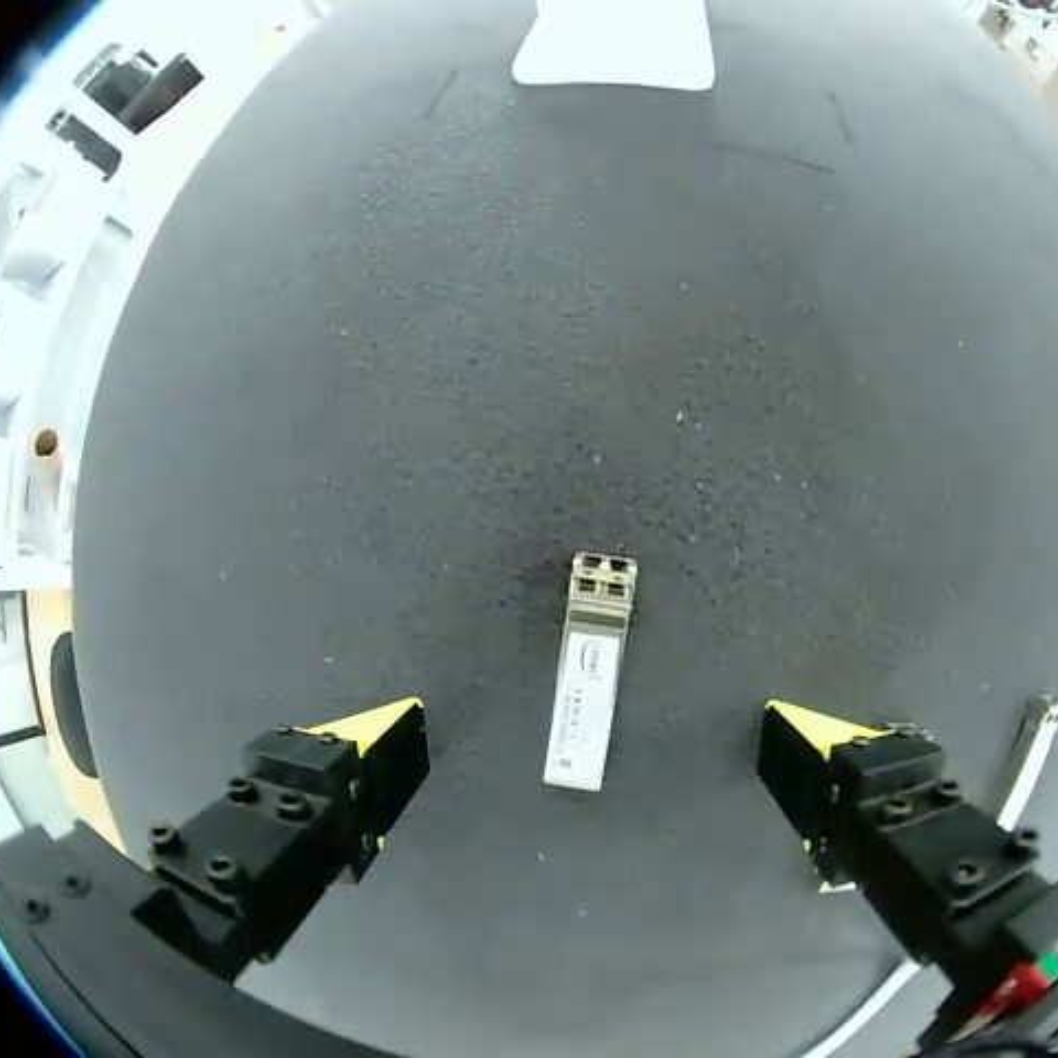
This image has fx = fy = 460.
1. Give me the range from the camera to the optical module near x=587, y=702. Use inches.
It's roughly 4.1 inches from the lens.
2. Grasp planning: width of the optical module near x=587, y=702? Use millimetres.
About 14 millimetres, judging by the image.
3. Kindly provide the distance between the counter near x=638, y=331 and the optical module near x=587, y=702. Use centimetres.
Approximately 9.2 centimetres.
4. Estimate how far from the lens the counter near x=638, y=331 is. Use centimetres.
Approximately 11.1 centimetres.
